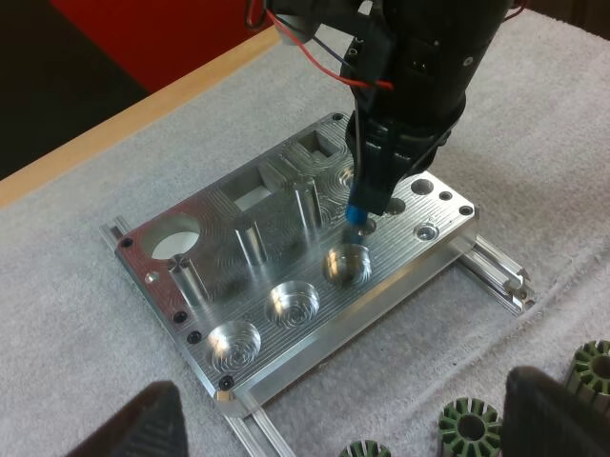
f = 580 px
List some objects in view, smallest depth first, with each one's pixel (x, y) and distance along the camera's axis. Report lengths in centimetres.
1. metal cylindrical pin: [182, 269], 39.2 cm
2. metal cylindrical pin: [246, 229], 40.7 cm
3. metal cylindrical pin: [304, 188], 42.4 cm
4. silver metal block: [288, 281], 42.5 cm
5. gray cloth: [530, 145], 55.4 cm

